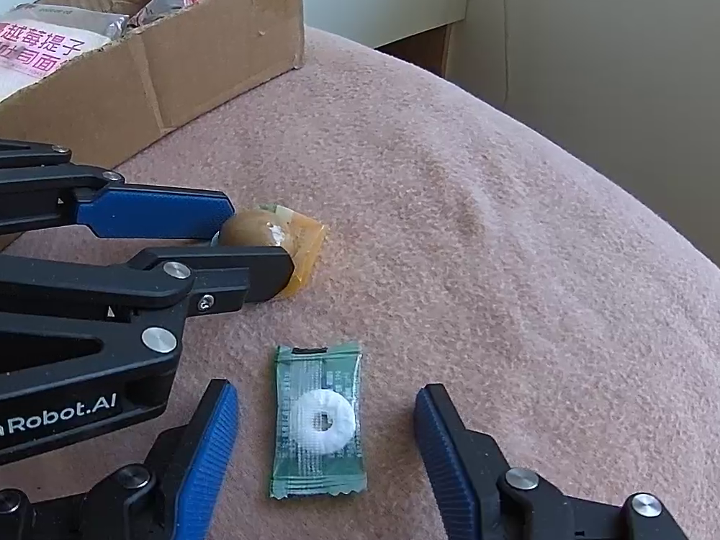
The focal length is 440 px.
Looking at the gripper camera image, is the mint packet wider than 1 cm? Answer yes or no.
yes

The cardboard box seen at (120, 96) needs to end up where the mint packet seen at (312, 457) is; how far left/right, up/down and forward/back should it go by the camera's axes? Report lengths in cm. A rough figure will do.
right 8 cm; down 13 cm; back 5 cm

